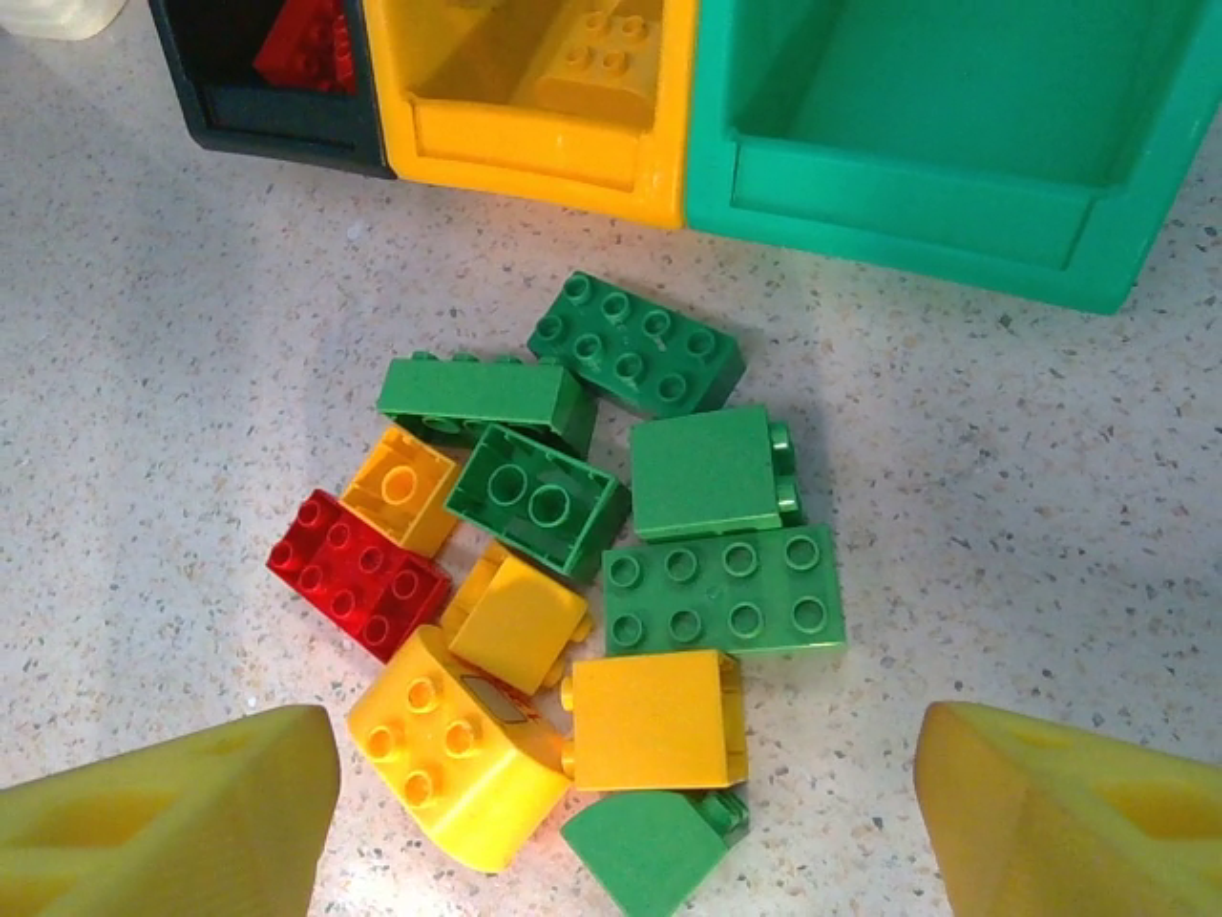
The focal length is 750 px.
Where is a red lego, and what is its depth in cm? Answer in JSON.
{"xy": [379, 591], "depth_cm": 23.4}
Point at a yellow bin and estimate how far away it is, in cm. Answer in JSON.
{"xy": [566, 132], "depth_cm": 23.8}
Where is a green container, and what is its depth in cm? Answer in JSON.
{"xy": [1003, 144], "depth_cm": 23.4}
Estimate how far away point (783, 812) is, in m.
0.20
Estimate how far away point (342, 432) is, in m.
0.28
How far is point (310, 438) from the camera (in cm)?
28.9
